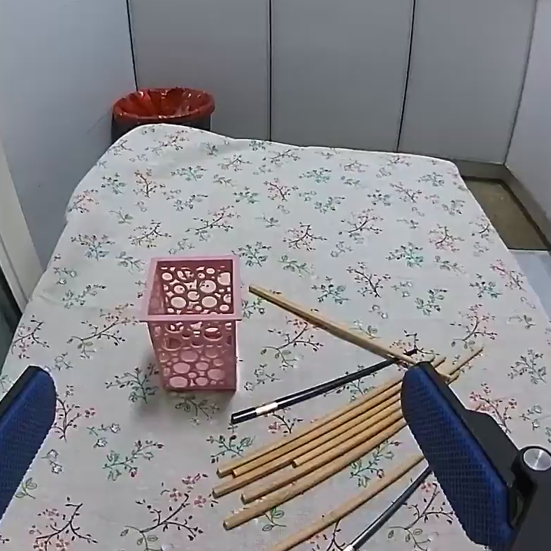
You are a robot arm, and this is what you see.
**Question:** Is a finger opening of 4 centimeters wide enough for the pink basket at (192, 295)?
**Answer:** No

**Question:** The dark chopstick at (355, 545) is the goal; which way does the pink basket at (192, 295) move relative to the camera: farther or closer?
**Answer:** closer

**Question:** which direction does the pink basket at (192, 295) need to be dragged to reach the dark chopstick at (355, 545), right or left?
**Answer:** right

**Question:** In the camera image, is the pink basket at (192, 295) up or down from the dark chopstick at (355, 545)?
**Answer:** up

